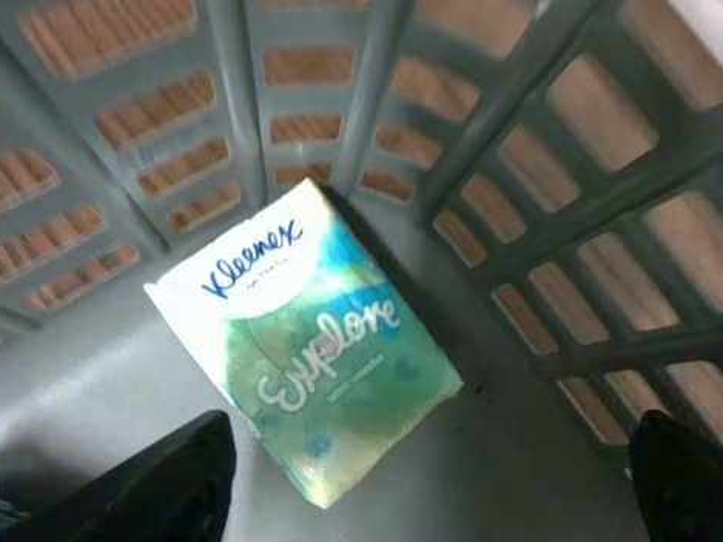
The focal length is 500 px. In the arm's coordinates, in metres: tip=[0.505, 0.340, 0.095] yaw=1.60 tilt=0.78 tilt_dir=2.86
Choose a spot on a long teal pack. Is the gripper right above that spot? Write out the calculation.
Long teal pack: at (304, 334)
Going straight down, the gripper lands at: (377, 431)
Gap right in the image ≈ -0.021 m
Gap up in the image ≈ 0.025 m
Image right, in the arm's axes = (cos(yaw), sin(yaw)) = (cos(1.60), sin(1.60)) = (-0.029, 1.000)
Image up, in the arm's axes = (-sin(yaw), cos(yaw)) = (-1.000, -0.029)
Move = gap right * image right + gap up * image up = -0.021 * (-0.029, 1.000) + 0.025 * (-1.000, -0.029) = (-0.024, -0.022) m
Target = tip + move = (0.505, 0.340) + (-0.024, -0.022) = (0.481, 0.318) m
Distance to move = sqrt((-0.024)^2 + (-0.022)^2) = 0.033 m
Lined up (within 0.02 m)? 0.033 >= 0.02, so no
